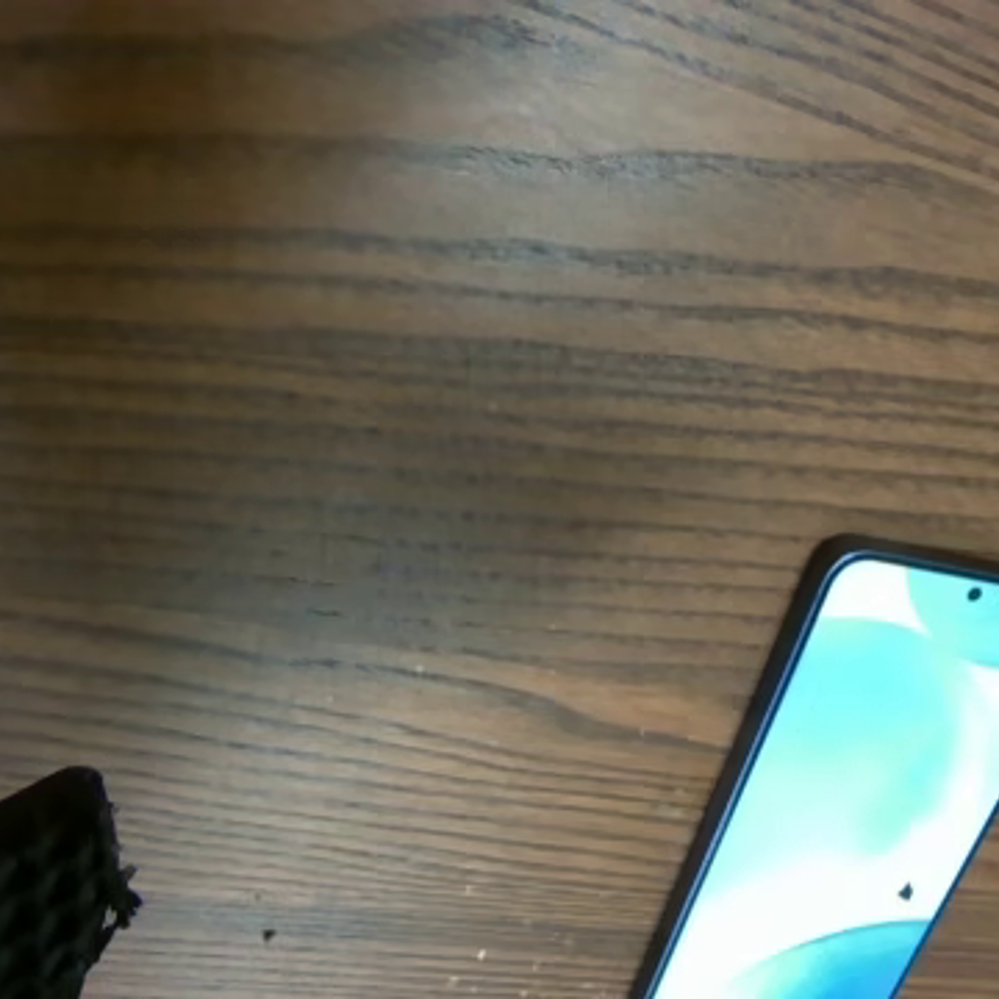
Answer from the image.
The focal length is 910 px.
Operator: What direction, left or right, puts the gripper in line with the phone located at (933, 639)?
Robot: right
Operator: Going 5 centimetres along the direction the fingers point: short of the phone still? Return a boolean.
Robot: true
